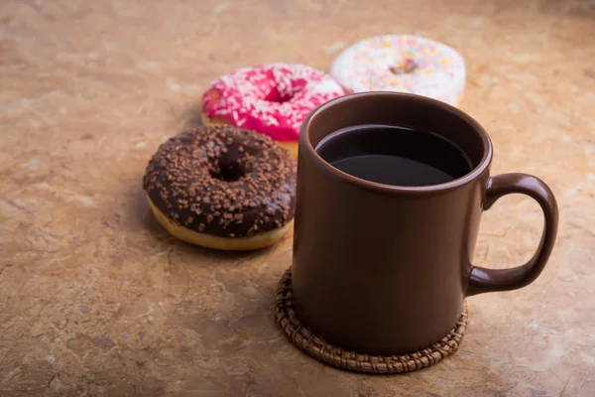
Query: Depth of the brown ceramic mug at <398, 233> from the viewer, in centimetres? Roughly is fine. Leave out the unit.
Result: 47
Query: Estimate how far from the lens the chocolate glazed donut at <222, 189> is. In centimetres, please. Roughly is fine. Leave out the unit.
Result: 57
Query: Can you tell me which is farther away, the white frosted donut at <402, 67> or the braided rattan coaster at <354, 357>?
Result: white frosted donut
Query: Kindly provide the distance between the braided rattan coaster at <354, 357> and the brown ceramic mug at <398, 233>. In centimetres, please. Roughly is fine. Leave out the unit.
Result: 7
